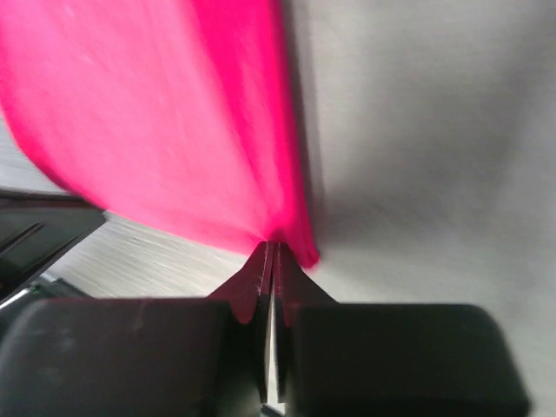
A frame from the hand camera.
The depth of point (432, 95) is 0.092 m.
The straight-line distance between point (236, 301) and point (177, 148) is 0.100 m.
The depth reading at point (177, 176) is 0.169 m.
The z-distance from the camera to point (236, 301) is 0.081 m.
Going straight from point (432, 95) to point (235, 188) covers 0.085 m.
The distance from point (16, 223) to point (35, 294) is 0.333 m.
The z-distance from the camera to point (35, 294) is 0.466 m.
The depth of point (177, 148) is 0.158 m.
